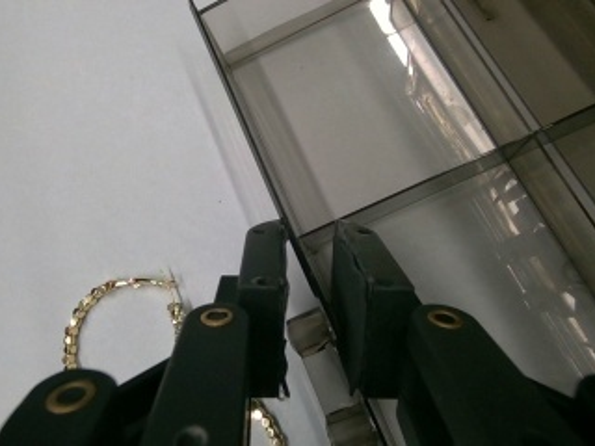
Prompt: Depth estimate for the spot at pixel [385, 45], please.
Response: 13.8 cm

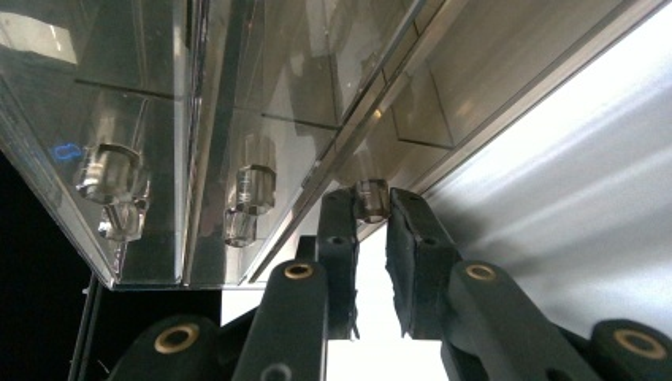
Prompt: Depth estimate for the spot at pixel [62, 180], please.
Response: 7.5 cm

